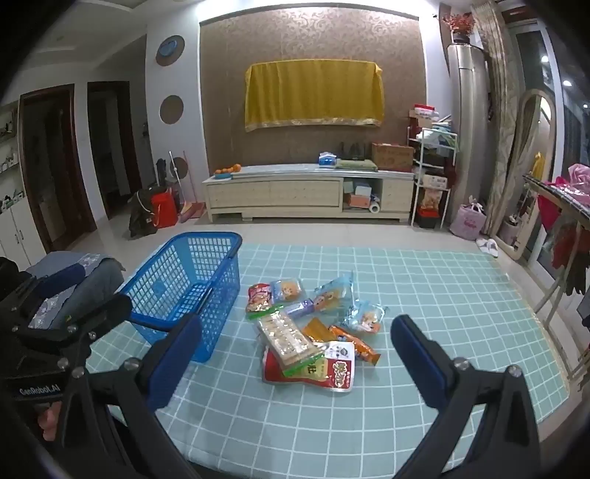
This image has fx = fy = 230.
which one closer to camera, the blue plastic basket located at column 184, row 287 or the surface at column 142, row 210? The blue plastic basket located at column 184, row 287.
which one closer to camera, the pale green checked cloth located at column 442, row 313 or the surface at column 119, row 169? The pale green checked cloth located at column 442, row 313.
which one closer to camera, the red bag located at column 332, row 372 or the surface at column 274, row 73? The red bag located at column 332, row 372.
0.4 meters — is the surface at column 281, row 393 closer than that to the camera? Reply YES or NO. YES.
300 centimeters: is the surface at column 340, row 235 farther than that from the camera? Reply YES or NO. NO.
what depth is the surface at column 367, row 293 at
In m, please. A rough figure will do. About 0.47 meters.
